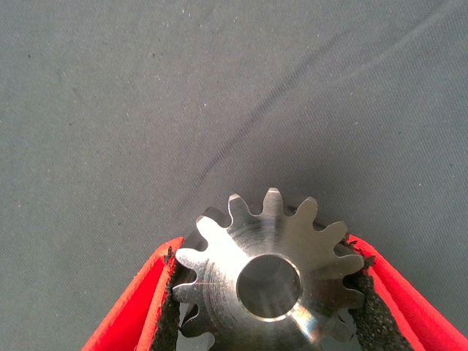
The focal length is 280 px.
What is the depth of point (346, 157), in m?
0.140
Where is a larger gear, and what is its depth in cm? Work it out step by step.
Pixel: (270, 282)
Edge pixels: (191, 269), (359, 269)
Apparent size = 359 - 191 = 168 px
Real size ~ 4.3 cm
Distance from the camera = focal length * real size / apparent size = 280 * 4.3 / 168 = 7.2 cm
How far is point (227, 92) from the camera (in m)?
0.137
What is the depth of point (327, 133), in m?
0.138
